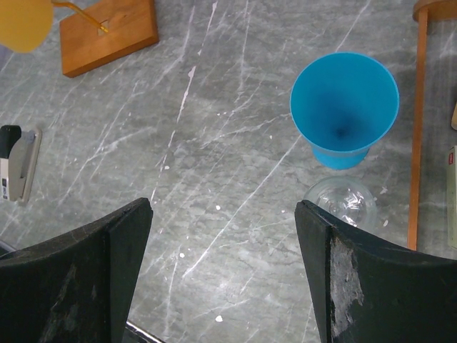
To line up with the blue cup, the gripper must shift right.
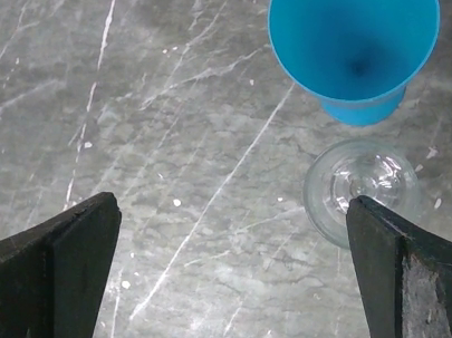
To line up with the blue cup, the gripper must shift right.
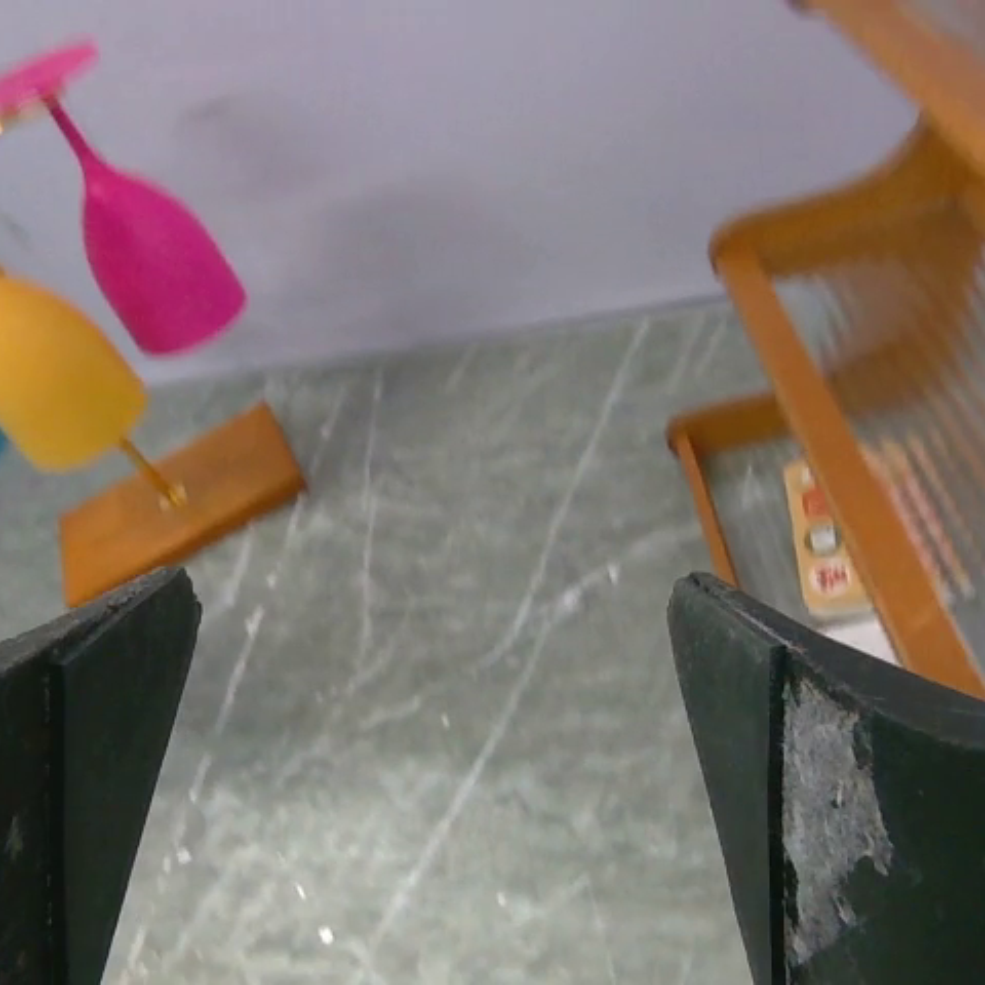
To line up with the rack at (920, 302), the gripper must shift right.
